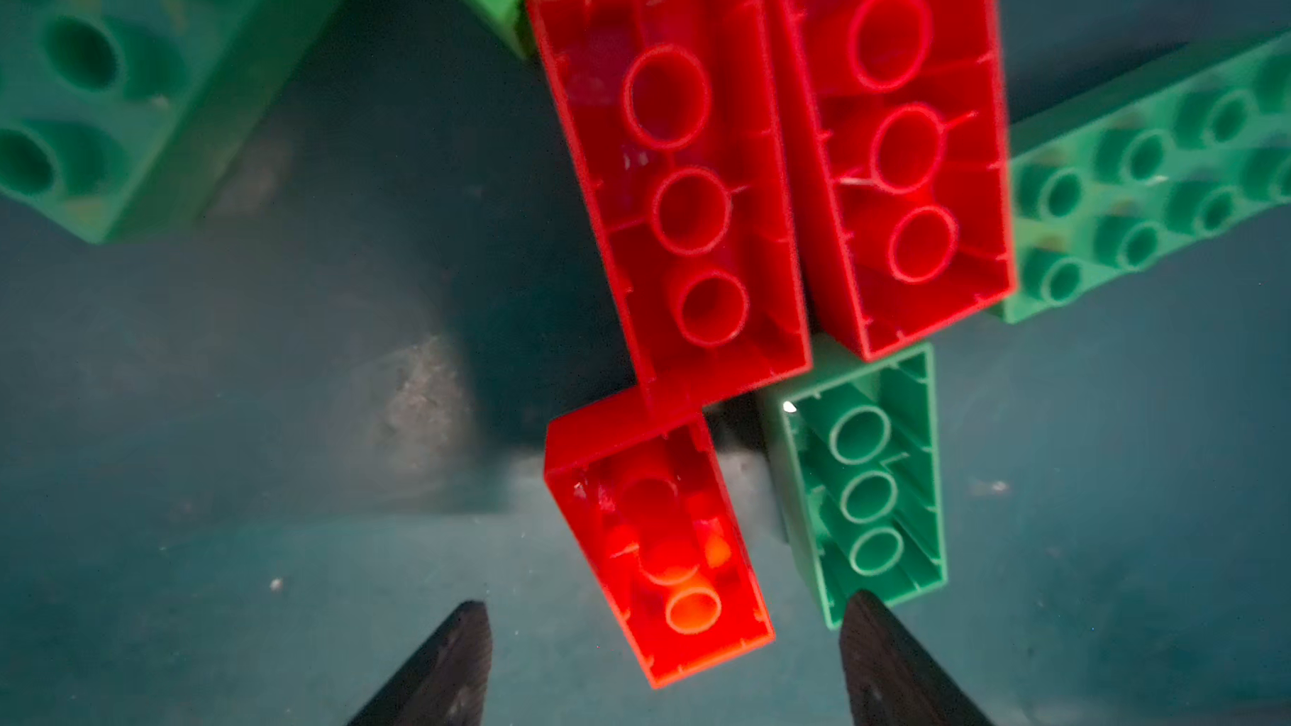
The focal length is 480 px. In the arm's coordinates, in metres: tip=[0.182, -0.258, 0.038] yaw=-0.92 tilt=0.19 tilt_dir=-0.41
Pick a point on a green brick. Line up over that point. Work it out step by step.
Green brick: at (135, 47)
Going straight down, the gripper lands at: (653, 576)
Gap right in the image: about -0.065 m
Gap up in the image: about 0.090 m
Image right, in the arm's axes = (cos(yaw), sin(yaw)) = (cos(-0.92), sin(-0.92)) = (0.606, -0.796)
Image up, in the arm's axes = (-sin(yaw), cos(yaw)) = (0.796, 0.606)
Move = gap right * image right + gap up * image up = -0.065 * (0.606, -0.796) + 0.090 * (0.796, 0.606) = (0.032, 0.106) m
Target = tip + move = (0.182, -0.258) + (0.032, 0.106) = (0.214, -0.152) m
Length of the move = sqrt(0.032^2 + 0.106^2) = 0.111 m
Lined up before moving (within 0.02 m)? 0.111 >= 0.02, so no
